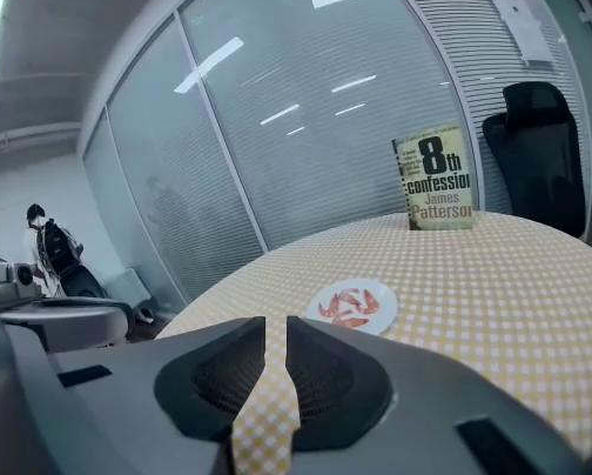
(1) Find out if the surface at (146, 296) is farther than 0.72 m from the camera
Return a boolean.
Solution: true
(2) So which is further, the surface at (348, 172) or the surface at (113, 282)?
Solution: surface at (113, 282)
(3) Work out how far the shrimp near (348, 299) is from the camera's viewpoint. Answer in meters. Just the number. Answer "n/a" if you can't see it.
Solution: 0.314
